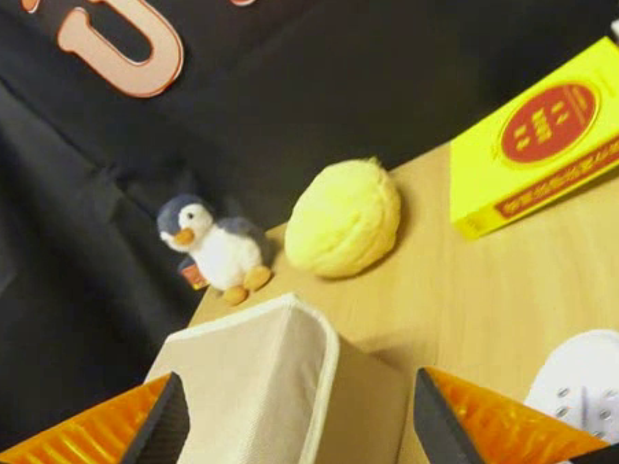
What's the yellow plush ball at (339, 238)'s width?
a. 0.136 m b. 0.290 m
a
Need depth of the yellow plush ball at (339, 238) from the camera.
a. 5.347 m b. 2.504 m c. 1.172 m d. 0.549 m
d
